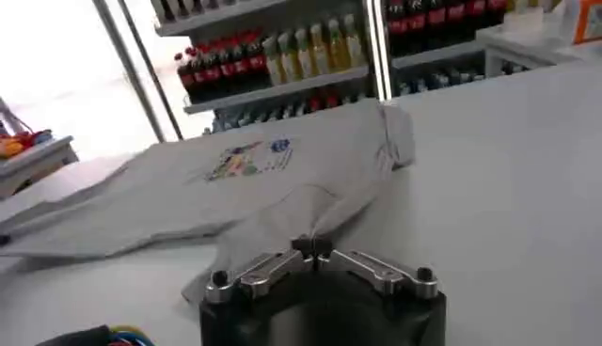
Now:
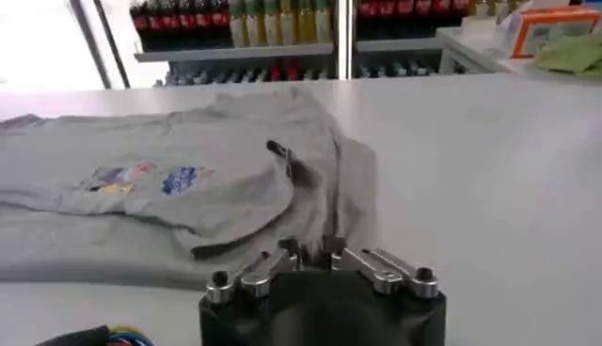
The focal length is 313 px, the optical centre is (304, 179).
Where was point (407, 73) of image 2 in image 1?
[449, 81]
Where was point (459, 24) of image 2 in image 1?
[501, 22]
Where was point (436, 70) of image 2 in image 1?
[482, 73]
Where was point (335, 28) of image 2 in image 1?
[368, 51]
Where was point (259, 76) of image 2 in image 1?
[298, 109]
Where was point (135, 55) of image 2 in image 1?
[184, 108]
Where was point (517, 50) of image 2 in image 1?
[580, 35]
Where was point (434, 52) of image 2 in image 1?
[475, 55]
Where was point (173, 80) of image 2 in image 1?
[220, 125]
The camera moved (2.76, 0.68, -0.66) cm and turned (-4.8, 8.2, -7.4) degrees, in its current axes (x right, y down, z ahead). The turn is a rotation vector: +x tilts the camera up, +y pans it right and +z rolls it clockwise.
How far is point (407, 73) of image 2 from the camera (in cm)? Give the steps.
Match in image 1: (449, 81)
Lens distortion: small
Corrected for the turn = (449, 81) rotated by (4.8, -8.2, 7.4) degrees = (413, 74)
Shift in x = 413 - 407 = 6 px, too small to triangulate
Depth by eye ~ 134.5 cm
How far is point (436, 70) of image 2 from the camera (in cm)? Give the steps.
Match in image 1: (482, 73)
Lens distortion: small
Corrected for the turn = (482, 73) rotated by (4.8, -8.2, 7.4) degrees = (444, 72)
Shift in x = 444 - 436 = 8 px, too small to triangulate
Depth by eye ~ 137.0 cm
